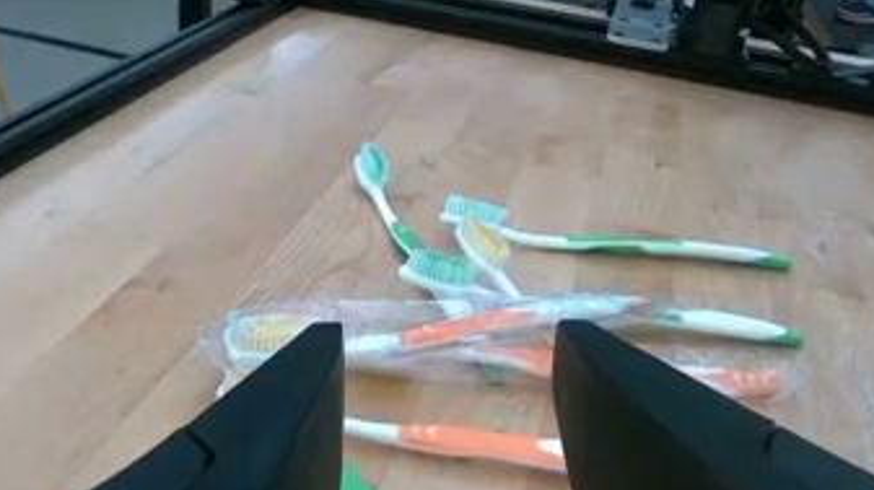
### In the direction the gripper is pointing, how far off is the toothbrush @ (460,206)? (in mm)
312 millimetres

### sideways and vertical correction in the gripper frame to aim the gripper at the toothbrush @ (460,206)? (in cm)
3.7 centimetres to the right and 9.4 centimetres down

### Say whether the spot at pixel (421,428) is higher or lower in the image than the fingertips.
lower

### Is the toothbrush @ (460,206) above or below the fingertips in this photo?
above

